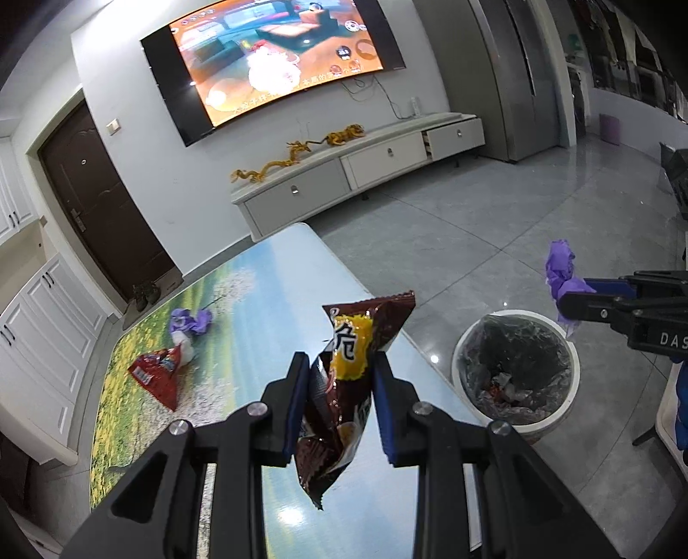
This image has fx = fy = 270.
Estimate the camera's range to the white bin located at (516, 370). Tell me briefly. Roughly 434 millimetres.
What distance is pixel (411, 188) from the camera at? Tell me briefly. The depth is 1601 millimetres.
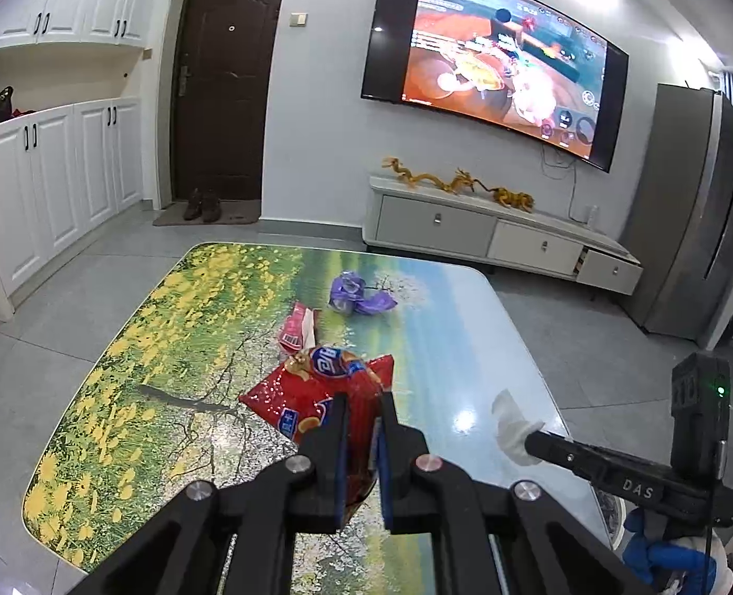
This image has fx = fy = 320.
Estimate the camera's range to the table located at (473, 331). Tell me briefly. Roughly 452 millimetres.
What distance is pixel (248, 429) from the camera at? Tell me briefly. The depth is 270 millimetres.
